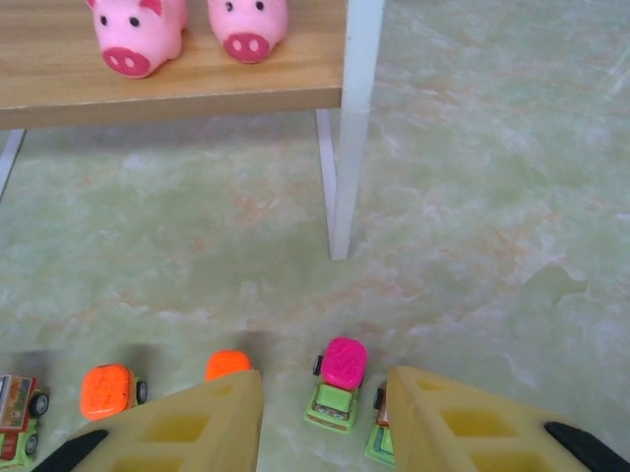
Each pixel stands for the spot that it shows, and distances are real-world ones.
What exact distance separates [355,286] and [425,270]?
0.06 m

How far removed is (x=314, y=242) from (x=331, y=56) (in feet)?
0.53

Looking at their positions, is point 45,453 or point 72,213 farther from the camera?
point 72,213

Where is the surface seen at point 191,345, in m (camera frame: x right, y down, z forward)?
(-0.087, 0.075, 0.262)

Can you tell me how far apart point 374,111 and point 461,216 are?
0.440ft

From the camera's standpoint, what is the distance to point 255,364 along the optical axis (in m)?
0.26

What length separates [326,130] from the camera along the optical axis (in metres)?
0.35

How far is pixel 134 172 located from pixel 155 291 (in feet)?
0.38

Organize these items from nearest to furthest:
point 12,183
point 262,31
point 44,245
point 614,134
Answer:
1. point 262,31
2. point 44,245
3. point 12,183
4. point 614,134

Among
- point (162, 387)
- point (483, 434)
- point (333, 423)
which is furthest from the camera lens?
point (162, 387)

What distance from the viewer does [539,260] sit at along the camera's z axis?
0.968ft

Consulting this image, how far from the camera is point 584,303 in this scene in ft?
0.91

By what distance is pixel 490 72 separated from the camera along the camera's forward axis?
39.8cm

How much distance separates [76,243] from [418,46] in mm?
387

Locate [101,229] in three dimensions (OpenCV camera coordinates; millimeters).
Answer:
(-173, -6, 305)

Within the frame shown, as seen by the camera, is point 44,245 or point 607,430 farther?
point 44,245

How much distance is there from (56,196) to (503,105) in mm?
418

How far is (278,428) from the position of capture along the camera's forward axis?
238 millimetres

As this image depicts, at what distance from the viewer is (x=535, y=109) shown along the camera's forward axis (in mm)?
373

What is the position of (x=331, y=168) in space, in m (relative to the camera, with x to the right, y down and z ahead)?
(0.012, -0.059, 0.333)

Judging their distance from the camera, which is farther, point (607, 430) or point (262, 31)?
point (607, 430)

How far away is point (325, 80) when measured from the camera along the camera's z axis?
0.505 feet

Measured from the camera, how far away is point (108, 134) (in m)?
0.35
